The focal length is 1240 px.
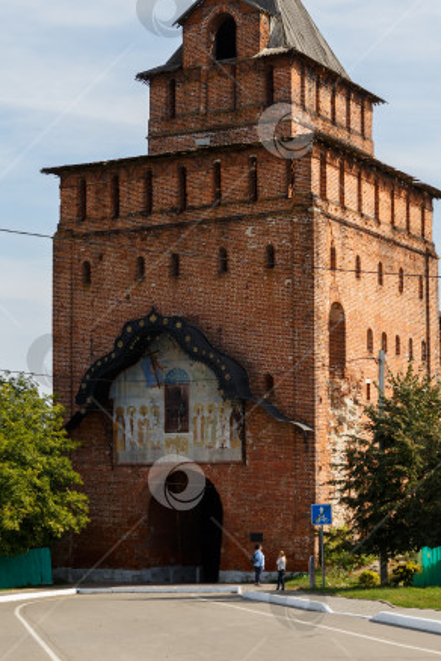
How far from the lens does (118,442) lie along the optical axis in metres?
47.1

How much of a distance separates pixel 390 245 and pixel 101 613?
80.3ft

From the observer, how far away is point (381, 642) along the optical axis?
64.3 ft

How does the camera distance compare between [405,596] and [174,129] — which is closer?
[405,596]

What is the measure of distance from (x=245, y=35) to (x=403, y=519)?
21.2 meters

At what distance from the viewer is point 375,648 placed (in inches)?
727

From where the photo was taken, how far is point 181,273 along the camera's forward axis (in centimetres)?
4610

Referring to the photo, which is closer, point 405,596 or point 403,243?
point 405,596

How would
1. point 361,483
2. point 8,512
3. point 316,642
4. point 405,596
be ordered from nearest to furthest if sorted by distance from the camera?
1. point 316,642
2. point 405,596
3. point 361,483
4. point 8,512

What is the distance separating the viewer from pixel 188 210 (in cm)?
4612

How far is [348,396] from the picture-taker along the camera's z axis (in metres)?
44.7

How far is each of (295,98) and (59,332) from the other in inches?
508

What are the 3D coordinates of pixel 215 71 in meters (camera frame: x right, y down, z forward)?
(-0.20, -10.06, 48.60)

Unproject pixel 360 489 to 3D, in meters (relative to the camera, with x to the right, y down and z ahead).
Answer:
(4.19, 4.77, 36.75)

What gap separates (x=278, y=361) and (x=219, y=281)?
13.0ft

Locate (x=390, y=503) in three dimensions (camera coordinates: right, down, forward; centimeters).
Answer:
(497, 505, 3580)

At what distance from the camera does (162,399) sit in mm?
46315

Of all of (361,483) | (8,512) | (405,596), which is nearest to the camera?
(405,596)

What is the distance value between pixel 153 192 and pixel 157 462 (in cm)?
1026

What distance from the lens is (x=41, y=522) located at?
44472 millimetres

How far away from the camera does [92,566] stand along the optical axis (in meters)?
47.1

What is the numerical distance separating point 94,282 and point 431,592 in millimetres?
22350
